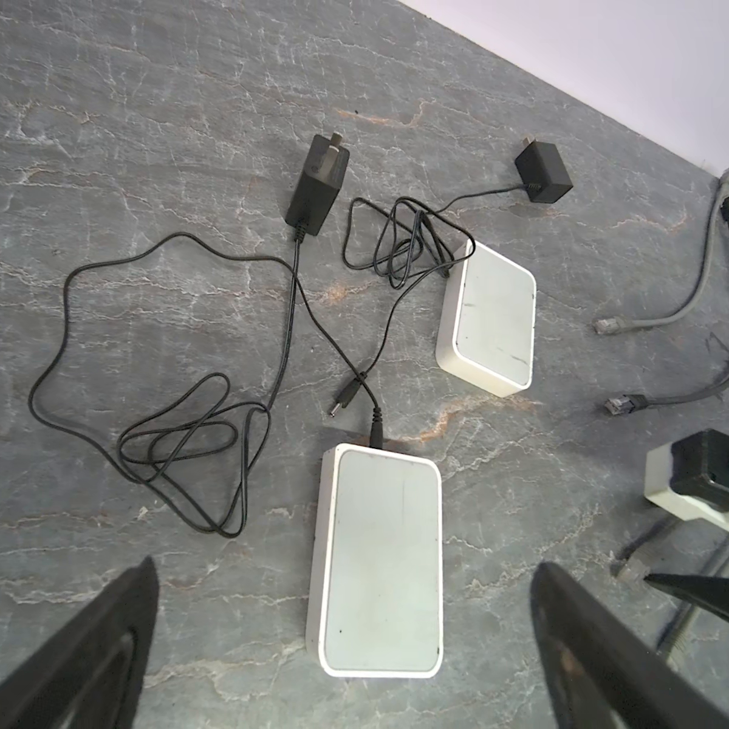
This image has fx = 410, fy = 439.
The plug at (x=322, y=173) sideways from the fingers: how far? Use a full sentence. Answer: The horizontal offset in the image from the tool tip to the plug at (x=322, y=173) is 0.1 in to the left.
Along the gripper's pointing direction, how far is the fingertip plane from the plug at (x=322, y=173)? Use a full sentence. Answer: The forward distance from the fingertips along the approach axis to the plug at (x=322, y=173) is 8.6 in.
How far is the plug at (x=322, y=173) from the tool's pointing line, up or down, in the wrist camera image? Use a full sentence. Answer: In the eye-in-hand camera, the up/down gap between the gripper's aim and the plug at (x=322, y=173) is 2.7 in up.
